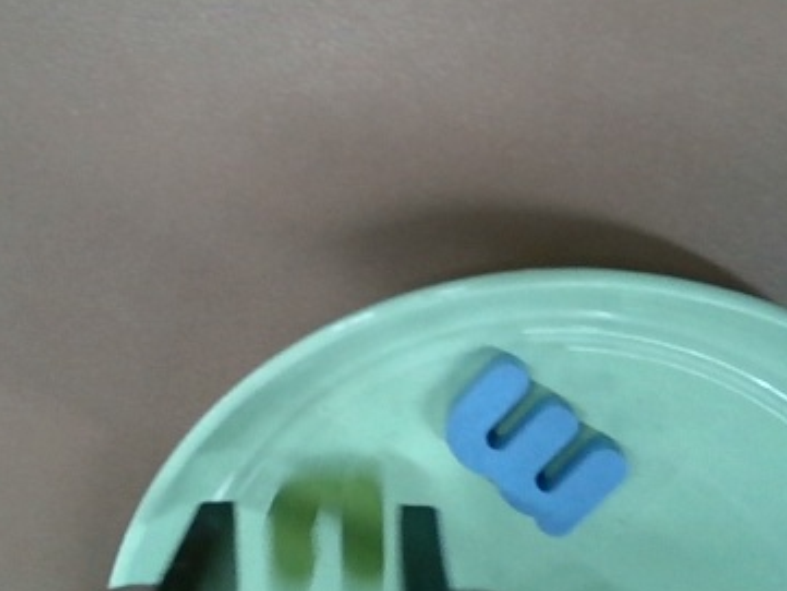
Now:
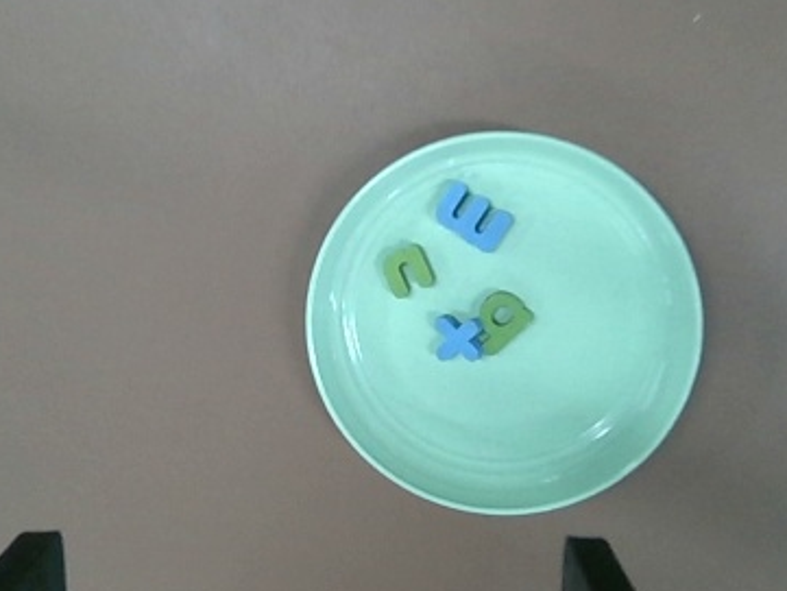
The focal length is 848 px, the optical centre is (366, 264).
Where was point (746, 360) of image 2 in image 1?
out of view
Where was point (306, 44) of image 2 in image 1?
out of view
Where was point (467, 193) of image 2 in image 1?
[530, 388]
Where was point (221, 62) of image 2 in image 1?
out of view
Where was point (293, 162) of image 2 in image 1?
[121, 249]
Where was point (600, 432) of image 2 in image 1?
out of view
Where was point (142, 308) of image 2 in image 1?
out of view
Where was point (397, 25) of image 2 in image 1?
out of view
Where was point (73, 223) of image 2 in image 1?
out of view
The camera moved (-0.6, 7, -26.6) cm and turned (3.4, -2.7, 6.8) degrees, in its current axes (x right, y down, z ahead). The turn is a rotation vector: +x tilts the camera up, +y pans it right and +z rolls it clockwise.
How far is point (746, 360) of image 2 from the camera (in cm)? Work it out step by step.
Same point in image 1: out of view, so can't triangulate
Estimated depth ≈ 44.3 cm
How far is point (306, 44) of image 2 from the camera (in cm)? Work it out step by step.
Same point in image 1: out of view, so can't triangulate
Estimated depth ≈ 45.1 cm
